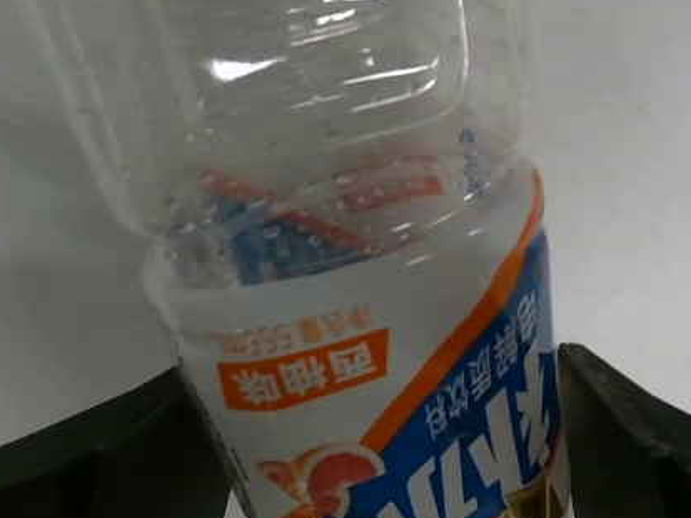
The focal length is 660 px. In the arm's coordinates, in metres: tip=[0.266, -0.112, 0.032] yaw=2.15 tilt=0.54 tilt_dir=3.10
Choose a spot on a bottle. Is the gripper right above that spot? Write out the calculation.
Bottle: at (287, 57)
Where the gripper would land: (401, 355)
Error right in the image: about -0.017 m
Error up in the image: about 0.063 m
Image right, in the arm's axes = (cos(yaw), sin(yaw)) = (cos(2.15), sin(2.15)) = (-0.547, 0.837)
Image up, in the arm's axes = (-sin(yaw), cos(yaw)) = (-0.837, -0.547)
Move = error right * image right + error up * image up = -0.017 * (-0.547, 0.837) + 0.063 * (-0.837, -0.547) = (-0.043, -0.049) m
Target = tip + move = (0.266, -0.112) + (-0.043, -0.049) = (0.223, -0.161) m
Distance to move = sqrt((-0.043)^2 + (-0.049)^2) = 0.065 m
Lined up (within 0.02 m)? 0.065 >= 0.02, so no
